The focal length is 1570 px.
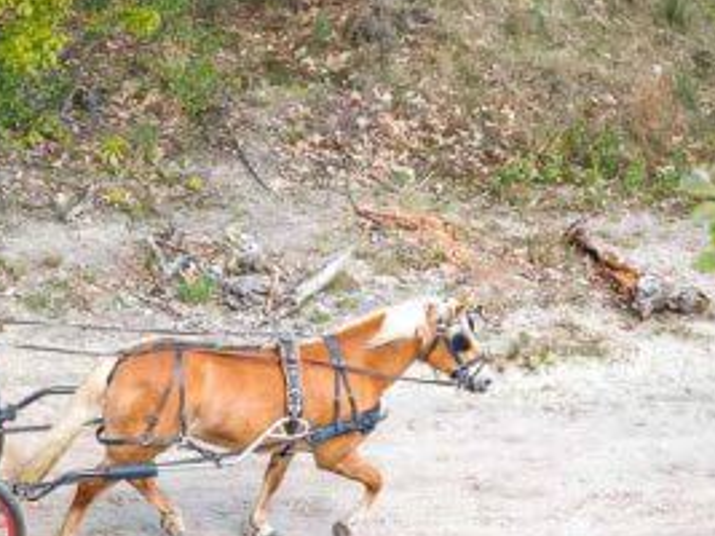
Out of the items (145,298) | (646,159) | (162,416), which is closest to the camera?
(162,416)

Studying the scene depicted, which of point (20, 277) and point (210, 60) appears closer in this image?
point (20, 277)

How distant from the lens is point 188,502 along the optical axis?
10.1 meters

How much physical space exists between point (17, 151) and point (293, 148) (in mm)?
2790

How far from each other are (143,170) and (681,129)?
5722 mm

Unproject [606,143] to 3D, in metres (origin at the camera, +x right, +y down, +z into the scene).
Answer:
(2.51, -1.26, 16.45)

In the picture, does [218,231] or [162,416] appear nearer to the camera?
[162,416]

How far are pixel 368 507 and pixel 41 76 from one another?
800 centimetres

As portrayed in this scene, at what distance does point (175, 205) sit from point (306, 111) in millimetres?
2449

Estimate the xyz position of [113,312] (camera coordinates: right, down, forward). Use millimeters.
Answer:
(-2031, 368, 12940)

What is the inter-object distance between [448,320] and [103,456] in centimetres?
255

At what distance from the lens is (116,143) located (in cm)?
1516

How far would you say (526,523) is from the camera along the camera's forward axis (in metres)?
10.2

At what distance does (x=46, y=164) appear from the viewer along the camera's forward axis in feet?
49.0

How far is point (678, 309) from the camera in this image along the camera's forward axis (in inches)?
532

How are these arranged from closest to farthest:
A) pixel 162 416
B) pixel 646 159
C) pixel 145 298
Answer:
pixel 162 416 < pixel 145 298 < pixel 646 159

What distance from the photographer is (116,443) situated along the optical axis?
29.9ft

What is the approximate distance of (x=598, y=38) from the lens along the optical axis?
17954mm

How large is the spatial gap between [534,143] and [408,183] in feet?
5.22

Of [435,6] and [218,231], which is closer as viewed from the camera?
[218,231]

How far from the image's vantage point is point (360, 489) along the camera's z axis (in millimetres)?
10605

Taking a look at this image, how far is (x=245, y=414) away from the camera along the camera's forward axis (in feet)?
30.6

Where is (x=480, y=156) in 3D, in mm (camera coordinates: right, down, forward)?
(1237, -1130, 16290)
